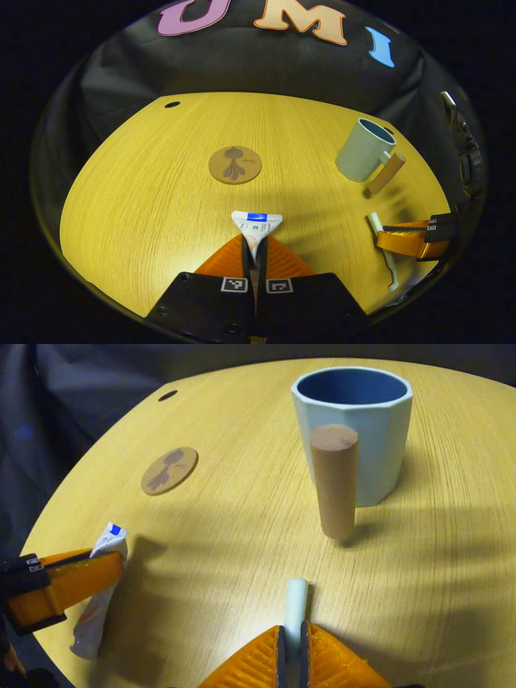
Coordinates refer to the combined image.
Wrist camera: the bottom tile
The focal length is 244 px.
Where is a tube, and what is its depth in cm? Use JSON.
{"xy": [95, 605], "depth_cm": 15.3}
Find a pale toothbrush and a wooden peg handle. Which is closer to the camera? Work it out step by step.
Pale toothbrush: pixel (296, 600), depth ≈ 14.5 cm
Wooden peg handle: pixel (334, 476), depth ≈ 10.5 cm
Comparison: 10.5 < 14.5
Closer to the camera: wooden peg handle
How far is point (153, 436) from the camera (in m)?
0.34
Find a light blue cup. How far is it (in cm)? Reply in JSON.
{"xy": [381, 445], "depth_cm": 12.9}
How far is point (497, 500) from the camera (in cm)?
16.0
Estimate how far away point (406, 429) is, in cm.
12.9
